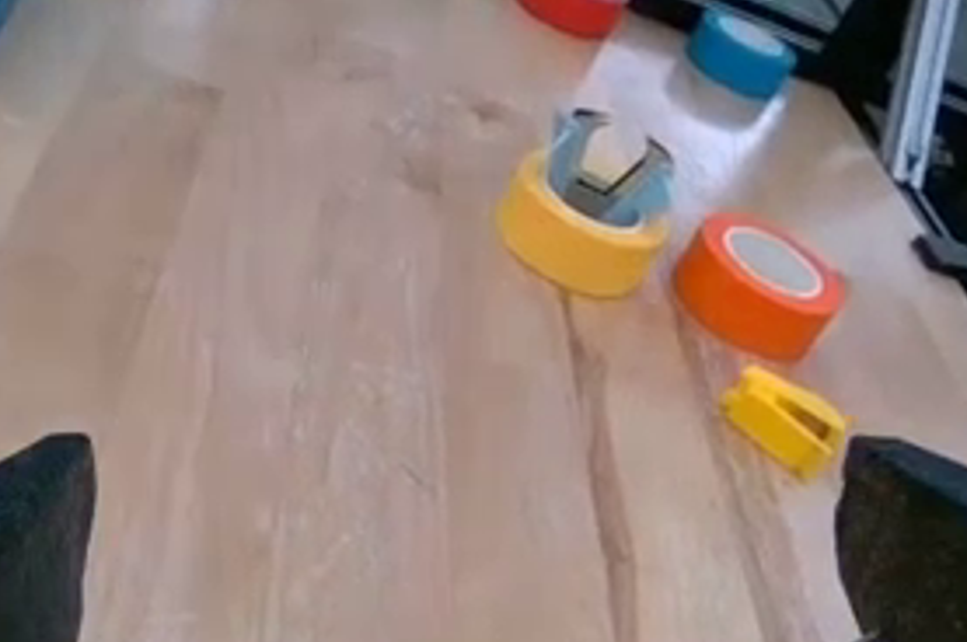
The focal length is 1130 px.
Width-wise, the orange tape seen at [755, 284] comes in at 6.0 centimeters.
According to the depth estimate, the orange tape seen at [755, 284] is 42.5 centimeters from the camera.
